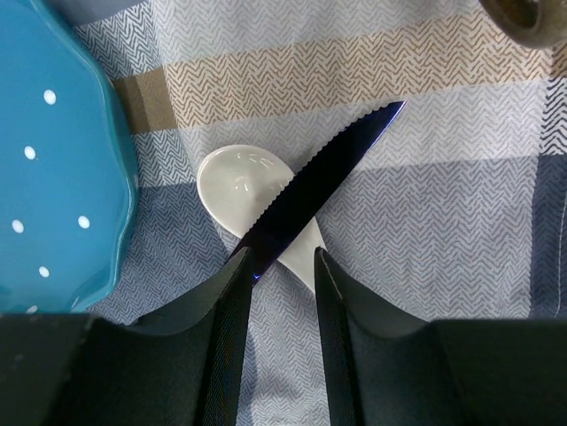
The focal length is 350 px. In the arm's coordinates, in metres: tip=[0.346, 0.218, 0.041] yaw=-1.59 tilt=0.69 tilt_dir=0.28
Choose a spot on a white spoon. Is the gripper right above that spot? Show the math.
White spoon: at (241, 177)
Where the gripper would land: (291, 245)
Offset right in the picture ≈ -0.024 m
Offset up in the picture ≈ 0.031 m
Picture right, in the arm's axes = (cos(yaw), sin(yaw)) = (cos(-1.59), sin(-1.59)) = (-0.019, -1.000)
Picture up, in the arm's axes = (-sin(yaw), cos(yaw)) = (1.000, -0.019)
Move = offset right × picture right + offset up × picture up = -0.024 × (-0.019, -1.000) + 0.031 × (1.000, -0.019) = (0.031, 0.023) m
Goal = tip + move = (0.346, 0.218) + (0.031, 0.023) = (0.377, 0.241) m
Distance to move = √(0.031² + 0.023²) = 0.039 m
Lined up (within 0.02 m)? 0.039 ≥ 0.02, so no
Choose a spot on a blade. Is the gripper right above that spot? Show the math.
Blade: at (299, 200)
Where the gripper would land: (291, 245)
Offset right in the picture ≈ 0.005 m
Offset up in the picture ≈ 0.022 m
Picture right, in the arm's axes = (cos(yaw), sin(yaw)) = (cos(-1.59), sin(-1.59)) = (-0.019, -1.000)
Picture up, in the arm's axes = (-sin(yaw), cos(yaw)) = (1.000, -0.019)
Move = offset right × picture right + offset up × picture up = 0.005 × (-0.019, -1.000) + 0.022 × (1.000, -0.019) = (0.022, -0.005) m
Goal = tip + move = (0.346, 0.218) + (0.022, -0.005) = (0.368, 0.213) m
Distance to move = √(0.022² + (-0.005)²) = 0.023 m
Lined up (within 0.02 m)? 0.023 ≥ 0.02, so no
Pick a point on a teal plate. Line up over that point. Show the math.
Teal plate: at (69, 170)
Where the gripper would land: (291, 245)
Offset right in the picture ≈ -0.120 m
Offset up in the picture ≈ 0.032 m
Picture right, in the arm's axes = (cos(yaw), sin(yaw)) = (cos(-1.59), sin(-1.59)) = (-0.019, -1.000)
Picture up, in the arm's axes = (-sin(yaw), cos(yaw)) = (1.000, -0.019)
Move = offset right × picture right + offset up × picture up = -0.120 × (-0.019, -1.000) + 0.032 × (1.000, -0.019) = (0.034, 0.119) m
Goal = tip + move = (0.346, 0.218) + (0.034, 0.119) = (0.380, 0.337) m
Distance to move = √(0.034² + 0.119²) = 0.124 m
Already lined up (within 0.02 m)? 0.124 ≥ 0.02, so no
